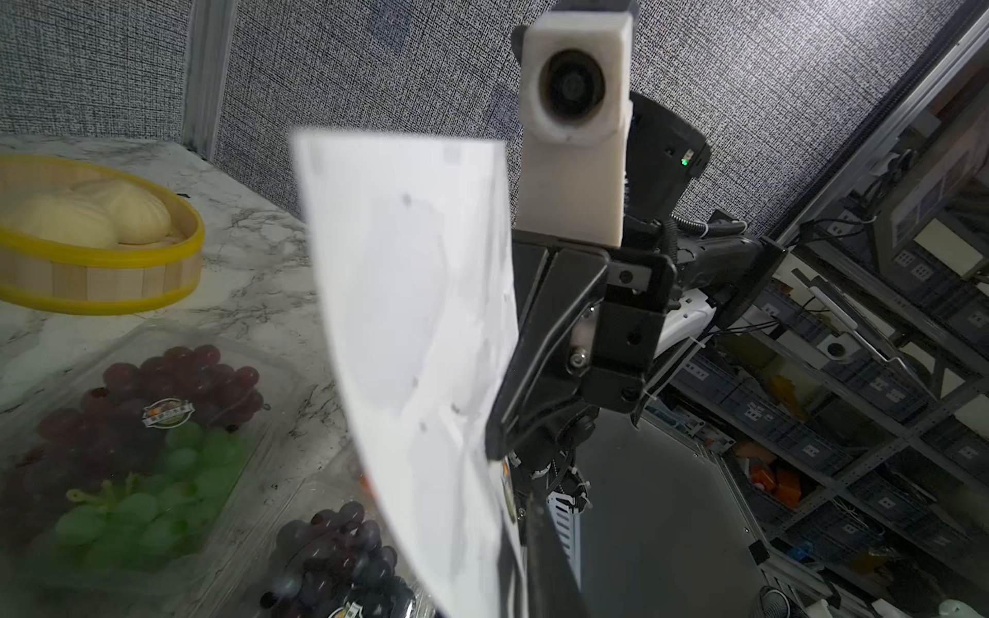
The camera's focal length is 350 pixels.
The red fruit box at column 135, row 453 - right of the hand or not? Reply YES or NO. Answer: NO
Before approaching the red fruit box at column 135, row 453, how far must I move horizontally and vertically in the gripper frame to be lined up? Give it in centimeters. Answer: left by 23cm, down by 8cm
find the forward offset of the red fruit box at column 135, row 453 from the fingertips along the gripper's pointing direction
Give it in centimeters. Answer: 9cm
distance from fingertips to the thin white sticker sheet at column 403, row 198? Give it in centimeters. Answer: 8cm
